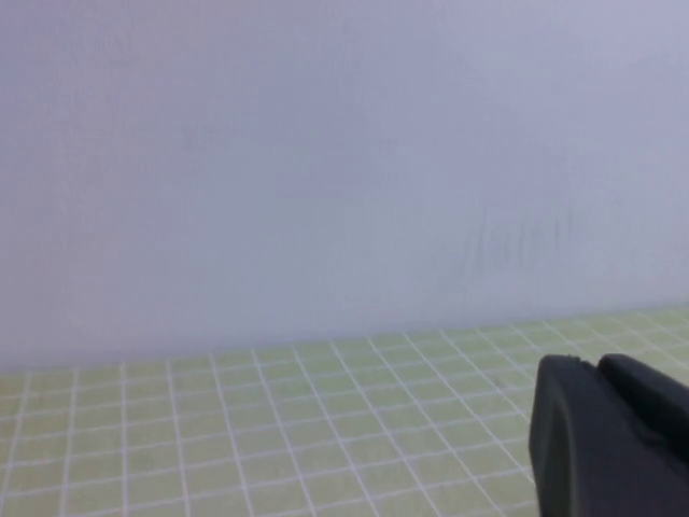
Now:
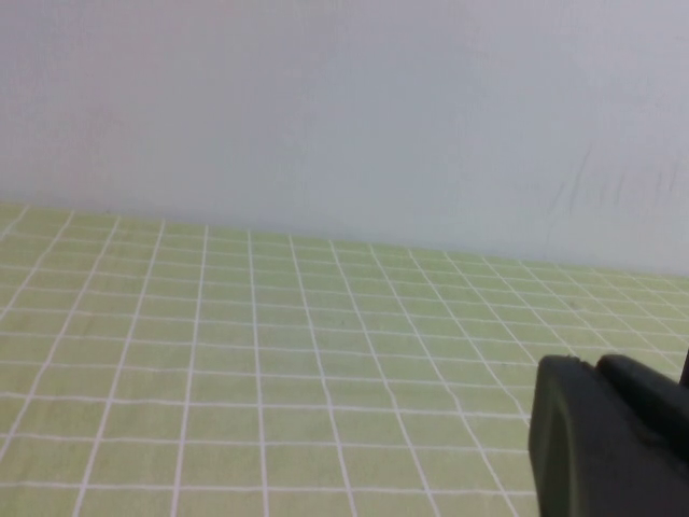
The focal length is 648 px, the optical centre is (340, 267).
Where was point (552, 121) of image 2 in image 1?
[451, 201]
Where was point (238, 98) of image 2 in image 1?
[132, 238]
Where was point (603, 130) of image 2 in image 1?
[500, 201]
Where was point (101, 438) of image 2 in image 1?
out of view
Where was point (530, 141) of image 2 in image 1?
[433, 223]
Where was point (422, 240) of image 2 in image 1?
[345, 332]
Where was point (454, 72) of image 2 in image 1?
[348, 175]
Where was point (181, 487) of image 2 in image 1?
out of view
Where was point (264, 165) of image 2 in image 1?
[171, 295]
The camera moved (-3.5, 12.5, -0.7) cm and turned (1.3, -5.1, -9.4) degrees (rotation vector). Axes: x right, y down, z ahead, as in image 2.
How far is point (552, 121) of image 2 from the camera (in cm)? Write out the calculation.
Match in image 1: (451, 201)
Lens distortion: small
With the camera's turn undone = (451, 201) rotated by (-1.3, 5.1, 9.4) degrees = (519, 239)
Parallax in y = 239 − 121 = 118 px
Pixels from centre = 239 − 267 = -28 px
Depth = (focal length × move down − pixels from centre × move ahead) ÷ parallax = (648 × 12.5 − (-28) × (-0.7)) ÷ 118 = (8100 − 19.6) ÷ 118 = 8080.4 ÷ 118 = 68.5 cm
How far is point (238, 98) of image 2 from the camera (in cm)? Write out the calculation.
Match in image 1: (132, 238)
Lens distortion: small
With the camera's turn undone = (132, 238) rotated by (-1.3, 5.1, 9.4) degrees = (200, 225)
Parallax in y = 225 − 98 = 127 px
Pixels from centre = 225 − 267 = -42 px
Depth = (focal length × move down − pixels from centre × move ahead) ÷ parallax = (648 × 12.5 − (-42) × (-0.7)) ÷ 127 = (8100 − 29.4) ÷ 127 = 8070.6 ÷ 127 = 63.5 cm
